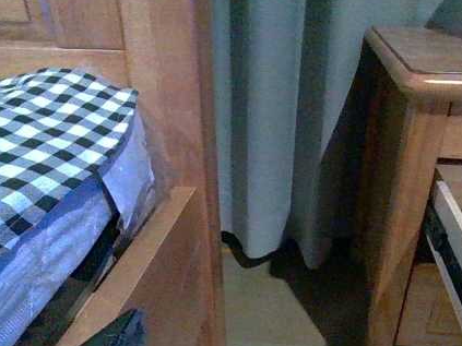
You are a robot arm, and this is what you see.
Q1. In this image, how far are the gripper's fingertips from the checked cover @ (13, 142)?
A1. approx. 25.1 centimeters

